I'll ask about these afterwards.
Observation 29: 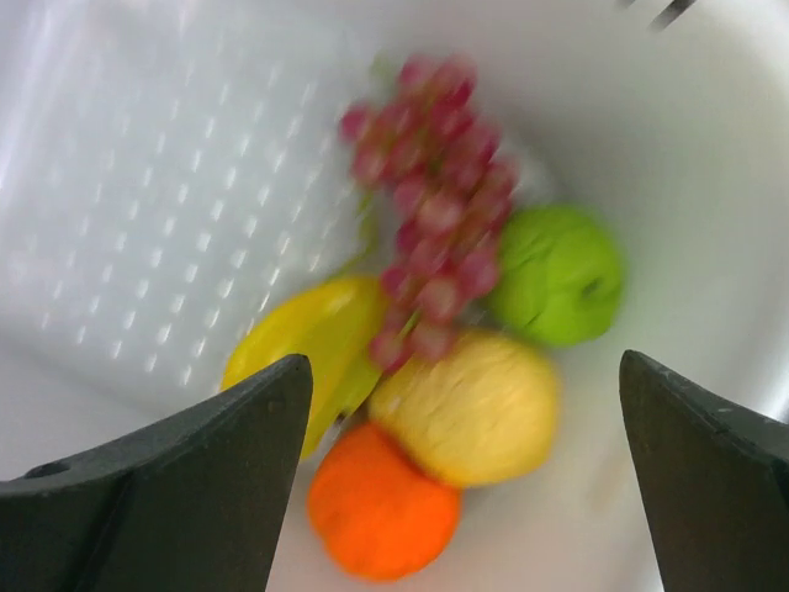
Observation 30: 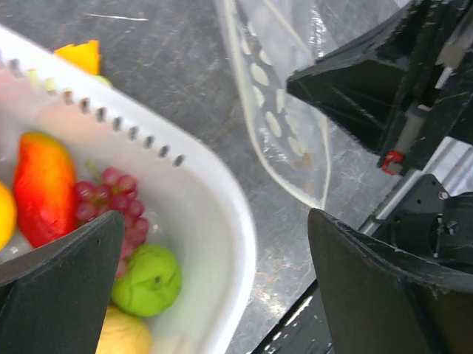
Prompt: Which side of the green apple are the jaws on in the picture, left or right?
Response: right

